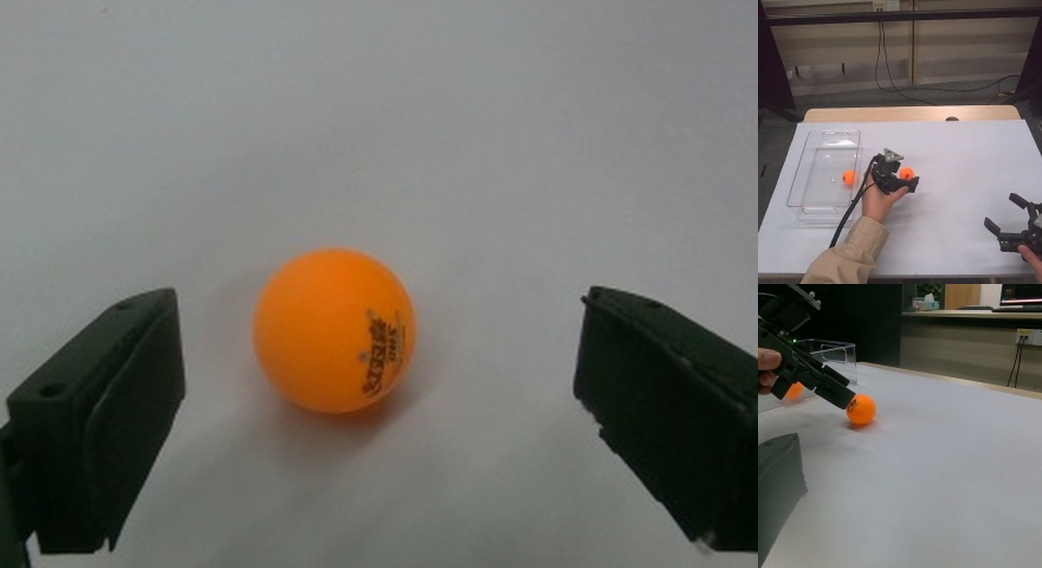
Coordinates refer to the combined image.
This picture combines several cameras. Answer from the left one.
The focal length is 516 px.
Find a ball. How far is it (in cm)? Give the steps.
Pixel: (337, 327)
Opposite edges: (335, 246), (335, 415)
Apparent span = 415 - 246 = 169 px
True span ≈ 3.9 cm
Distance from the camera = focal length * true span / apparent span = 516 * 3.9 / 169 = 11.9 cm
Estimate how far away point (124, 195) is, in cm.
16.9
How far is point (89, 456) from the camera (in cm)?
6.4
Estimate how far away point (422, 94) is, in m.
0.21
